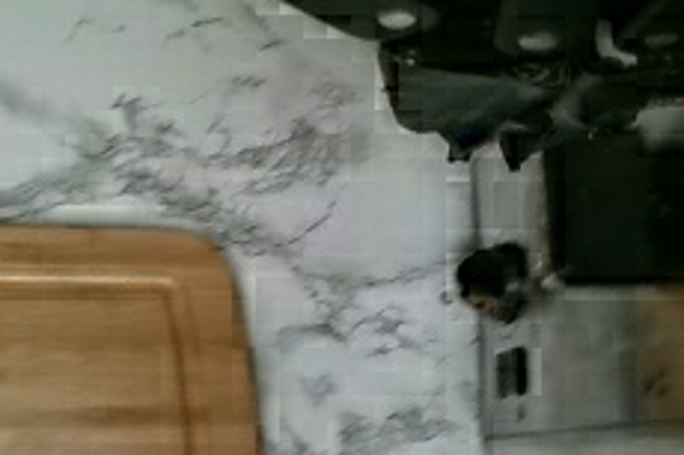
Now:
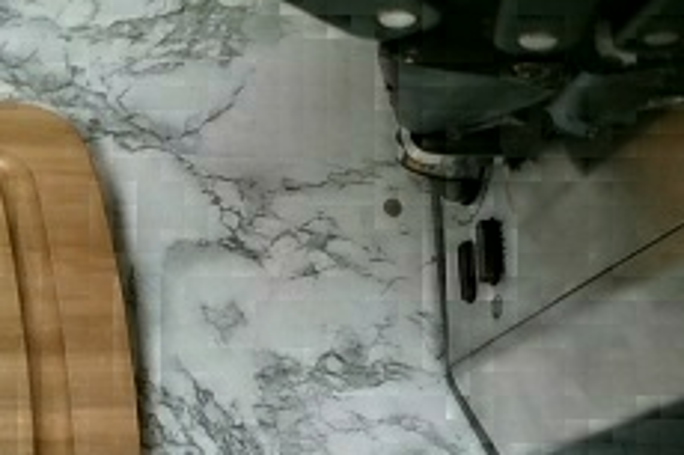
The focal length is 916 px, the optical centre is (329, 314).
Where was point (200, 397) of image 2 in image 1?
[299, 447]
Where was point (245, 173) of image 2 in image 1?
[335, 272]
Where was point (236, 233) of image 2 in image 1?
[328, 320]
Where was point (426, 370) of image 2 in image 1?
[466, 427]
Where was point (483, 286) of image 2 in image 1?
[512, 394]
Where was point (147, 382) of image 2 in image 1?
[261, 437]
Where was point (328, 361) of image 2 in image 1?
[394, 420]
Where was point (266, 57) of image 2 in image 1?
[354, 176]
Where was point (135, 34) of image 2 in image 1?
[256, 160]
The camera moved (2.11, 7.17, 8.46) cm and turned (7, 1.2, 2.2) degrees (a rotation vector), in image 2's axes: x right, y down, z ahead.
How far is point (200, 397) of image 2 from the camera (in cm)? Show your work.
In image 1: (299, 447)
Lens distortion: small
With the camera's turn undone = (299, 447) rotated by (-7, -1.2, -2.2) degrees = (286, 566)
Shift in y = 566 - 397 = 169 px
Pixels from centre = 566 - 314 = 252 px
Depth = (focal length × move down - pixels from centre × move ahead) / shift = (916 × 7.17 - 252 × 8.46) / 169 = (6567.72 - 2131.92) / 169 = 4435.8 / 169 = 26.2 cm
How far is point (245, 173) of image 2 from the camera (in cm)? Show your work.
In image 1: (335, 272)
Lens distortion: small
With the camera's turn undone = (335, 272) rotated by (-7, -1.2, -2.2) degrees = (316, 384)
Shift in y = 384 - 173 = 211 px
Pixels from centre = 384 - 314 = 70 px
Depth = (focal length × move down - pixels from centre × move ahead) / shift = (916 × 7.17 - 70 × 8.46) / 211 = (6567.72 - 592.2) / 211 = 5975.52 / 211 = 28.3 cm
